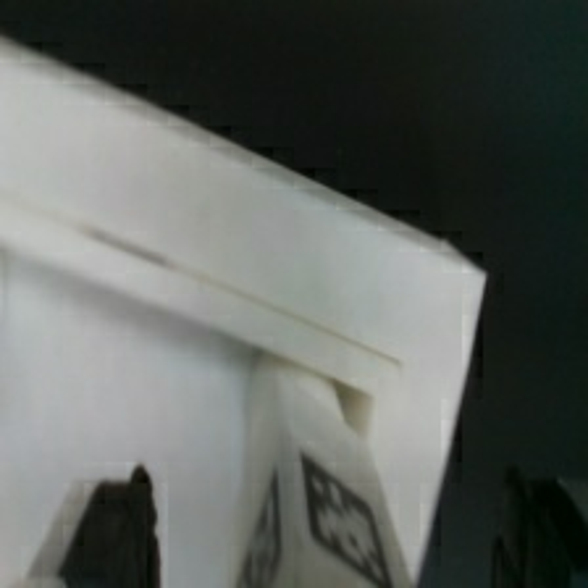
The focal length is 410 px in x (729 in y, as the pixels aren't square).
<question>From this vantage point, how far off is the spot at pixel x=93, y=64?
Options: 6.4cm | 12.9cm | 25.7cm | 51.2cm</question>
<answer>12.9cm</answer>
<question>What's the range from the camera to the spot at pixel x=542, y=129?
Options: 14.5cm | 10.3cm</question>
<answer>14.5cm</answer>
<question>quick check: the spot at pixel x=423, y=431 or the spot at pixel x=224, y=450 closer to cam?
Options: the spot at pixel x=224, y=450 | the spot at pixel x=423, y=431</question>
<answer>the spot at pixel x=423, y=431</answer>
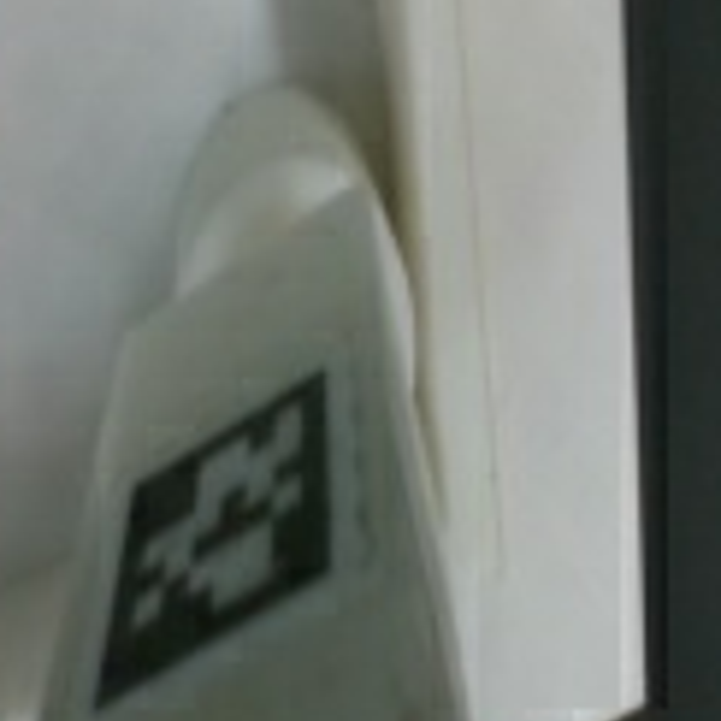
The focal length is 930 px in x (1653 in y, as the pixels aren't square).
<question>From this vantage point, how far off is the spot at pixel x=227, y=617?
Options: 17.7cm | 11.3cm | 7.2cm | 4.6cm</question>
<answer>7.2cm</answer>
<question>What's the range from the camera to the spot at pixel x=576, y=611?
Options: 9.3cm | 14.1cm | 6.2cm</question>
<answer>14.1cm</answer>
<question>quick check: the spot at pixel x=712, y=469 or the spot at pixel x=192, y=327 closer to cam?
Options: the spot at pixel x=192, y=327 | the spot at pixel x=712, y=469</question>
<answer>the spot at pixel x=192, y=327</answer>
